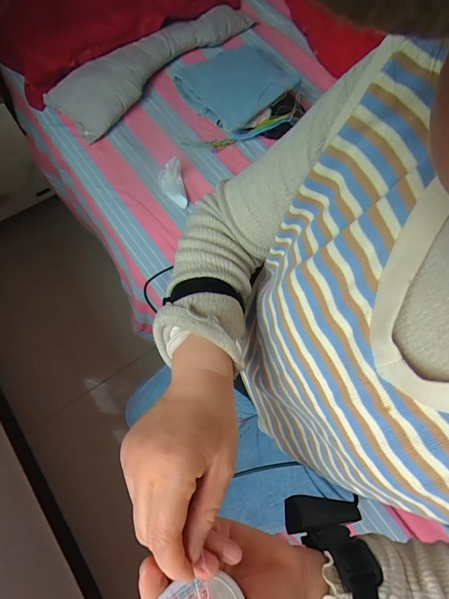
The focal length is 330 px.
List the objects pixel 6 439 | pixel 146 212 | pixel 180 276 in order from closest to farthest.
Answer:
pixel 180 276 < pixel 146 212 < pixel 6 439

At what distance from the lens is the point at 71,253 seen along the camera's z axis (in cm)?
136.4

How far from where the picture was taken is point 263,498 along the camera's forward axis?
0.522 m

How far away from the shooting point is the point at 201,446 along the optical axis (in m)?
0.222

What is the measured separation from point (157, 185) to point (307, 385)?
1.991 feet

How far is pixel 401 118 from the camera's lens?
0.217 metres

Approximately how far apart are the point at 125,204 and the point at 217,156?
0.816 ft

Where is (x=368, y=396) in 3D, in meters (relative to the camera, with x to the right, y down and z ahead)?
(0.106, 0.071, 0.246)

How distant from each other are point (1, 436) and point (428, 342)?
3.922 feet

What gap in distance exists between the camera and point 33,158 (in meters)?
1.062

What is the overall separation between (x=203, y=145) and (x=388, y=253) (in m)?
0.670

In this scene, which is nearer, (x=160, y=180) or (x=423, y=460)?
(x=423, y=460)

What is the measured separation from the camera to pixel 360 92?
234mm

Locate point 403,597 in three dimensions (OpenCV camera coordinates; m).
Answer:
(0.136, 0.227, 0.257)

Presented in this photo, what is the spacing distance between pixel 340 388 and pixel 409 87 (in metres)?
0.212

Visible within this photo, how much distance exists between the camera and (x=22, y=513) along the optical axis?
3.023ft

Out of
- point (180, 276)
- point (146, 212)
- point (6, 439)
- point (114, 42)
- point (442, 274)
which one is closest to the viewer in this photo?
point (442, 274)

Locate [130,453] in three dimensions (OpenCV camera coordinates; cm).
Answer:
(-6.6, 10.8, 23.4)

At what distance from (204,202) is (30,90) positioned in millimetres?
731

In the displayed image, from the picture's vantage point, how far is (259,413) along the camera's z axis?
0.449m

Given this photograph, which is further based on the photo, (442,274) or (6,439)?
(6,439)

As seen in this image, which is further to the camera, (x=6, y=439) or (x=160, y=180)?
(x=6, y=439)

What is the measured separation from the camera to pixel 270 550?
27.7 centimetres
